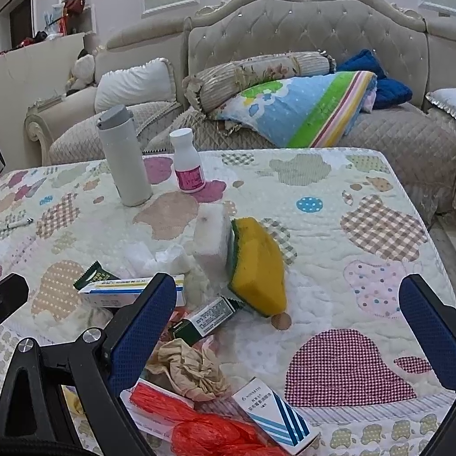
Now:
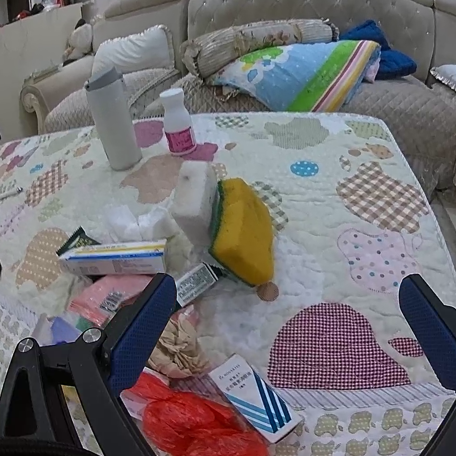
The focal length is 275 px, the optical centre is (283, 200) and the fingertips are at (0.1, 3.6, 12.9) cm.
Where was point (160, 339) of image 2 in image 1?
[186, 367]
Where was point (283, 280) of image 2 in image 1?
[295, 310]
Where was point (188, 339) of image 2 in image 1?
[212, 366]
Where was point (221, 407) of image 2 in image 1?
[245, 425]
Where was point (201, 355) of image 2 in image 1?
[223, 380]
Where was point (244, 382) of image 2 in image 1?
[265, 402]
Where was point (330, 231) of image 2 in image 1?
[336, 263]
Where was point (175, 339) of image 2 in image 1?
[199, 366]
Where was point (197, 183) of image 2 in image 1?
[215, 224]
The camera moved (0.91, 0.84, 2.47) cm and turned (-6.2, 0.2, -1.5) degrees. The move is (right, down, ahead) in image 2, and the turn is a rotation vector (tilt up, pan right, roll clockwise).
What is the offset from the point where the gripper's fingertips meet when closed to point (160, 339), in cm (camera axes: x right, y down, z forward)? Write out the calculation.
Same point in image 1: (186, 367)
Lens distortion: large, but it mostly cancels out here
Without the rotation = (186, 367) rotated by (6.2, -0.2, 1.5) degrees = (187, 326)
Parallax in x = 187 - 160 = 27 px
Pixels from centre = 187 - 283 = -96 px
Depth = (focal length * move right - pixels from centre * move ahead) / parallax = (275 * 0.91 - (-96) * 2.47) / 27 = (250.25 - (-237.12)) / 27 = 487.37 / 27 = 18.1 cm
Right of the camera ~ -9.8 cm
Down from the camera ~ 11.0 cm
From the fingertips = (right, down, depth) - fingertips = (-9.8, 11.0, 18.1) - (0.1, 3.6, 12.9) = (-9.9, 7.4, 5.2) cm
Would the fingertips close on that exact spot? no
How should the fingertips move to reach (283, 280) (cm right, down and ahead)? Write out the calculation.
Same point in image 1: (295, 310)
Lens distortion: small
Without the rotation = (295, 310) rotated by (6.2, -0.2, 1.5) degrees = (291, 277)
Parallax in x = 291 - 283 = 8 px, too small to triangulate
Depth by eye ~ 26.2 cm
Right of the camera ~ 0.0 cm
Down from the camera ~ 7.8 cm
From the fingertips = (right, down, depth) - fingertips = (0.0, 7.8, 26.2) - (0.1, 3.6, 12.9) = (-0.1, 4.2, 13.3) cm
Would the fingertips close on that exact spot? no
